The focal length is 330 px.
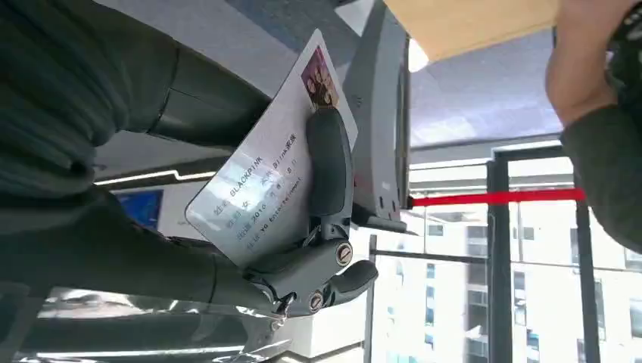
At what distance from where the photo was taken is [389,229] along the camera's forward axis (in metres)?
1.22
